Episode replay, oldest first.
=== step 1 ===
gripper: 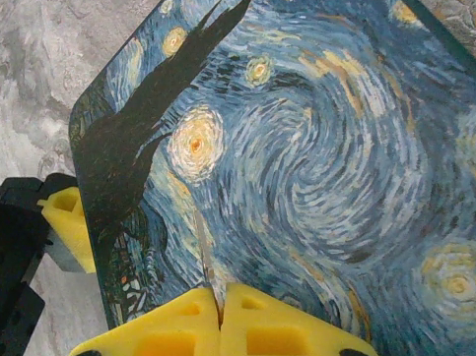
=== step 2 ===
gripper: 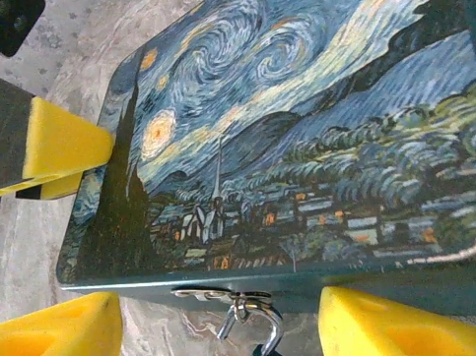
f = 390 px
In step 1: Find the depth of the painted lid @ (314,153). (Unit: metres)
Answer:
0.095
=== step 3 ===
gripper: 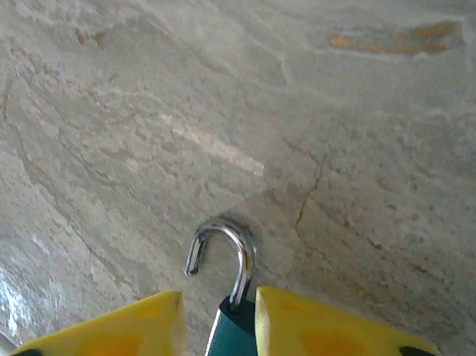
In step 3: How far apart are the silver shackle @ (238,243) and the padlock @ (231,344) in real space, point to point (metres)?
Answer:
0.029
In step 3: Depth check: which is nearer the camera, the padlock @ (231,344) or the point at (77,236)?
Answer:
padlock @ (231,344)
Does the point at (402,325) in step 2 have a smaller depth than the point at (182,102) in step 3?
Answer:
yes
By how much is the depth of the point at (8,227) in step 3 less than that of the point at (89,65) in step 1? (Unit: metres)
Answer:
0.146
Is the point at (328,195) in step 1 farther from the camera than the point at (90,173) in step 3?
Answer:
no
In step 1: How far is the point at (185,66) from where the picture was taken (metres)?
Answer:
0.126
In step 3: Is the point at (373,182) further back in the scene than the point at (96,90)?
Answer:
no
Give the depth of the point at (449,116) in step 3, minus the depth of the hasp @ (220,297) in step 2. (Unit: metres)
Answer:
-0.043
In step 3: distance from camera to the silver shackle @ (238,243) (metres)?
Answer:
0.108
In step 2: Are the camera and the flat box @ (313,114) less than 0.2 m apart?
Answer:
yes
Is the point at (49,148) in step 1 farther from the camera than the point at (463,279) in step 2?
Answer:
yes
